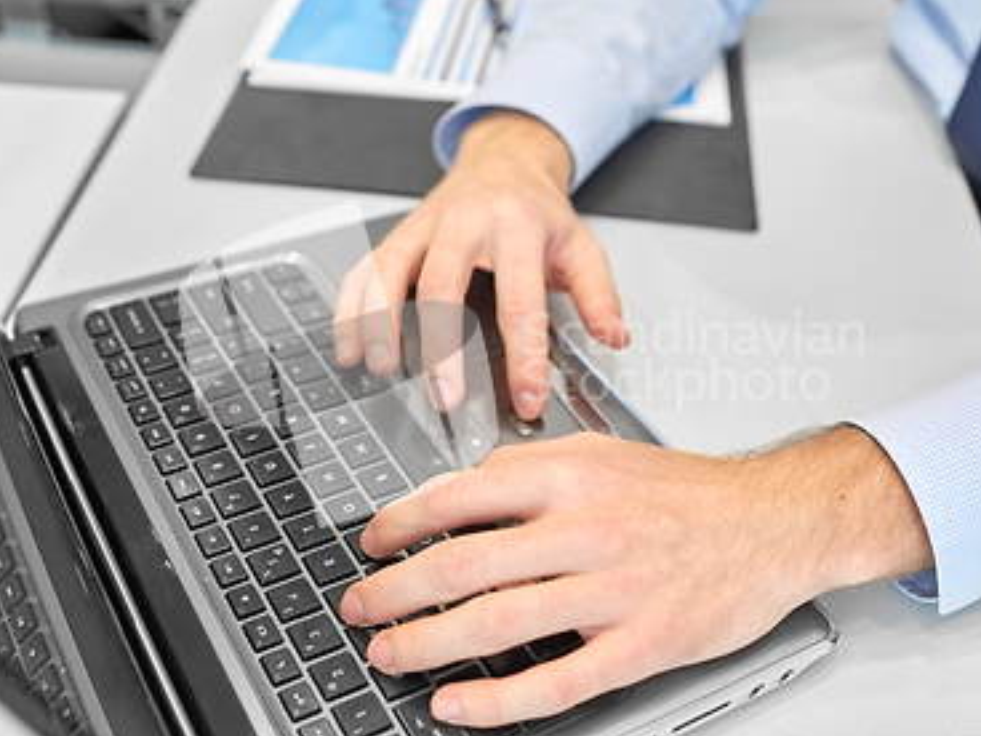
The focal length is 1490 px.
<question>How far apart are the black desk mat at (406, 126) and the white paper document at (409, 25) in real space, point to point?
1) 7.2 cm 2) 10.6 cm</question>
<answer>2</answer>
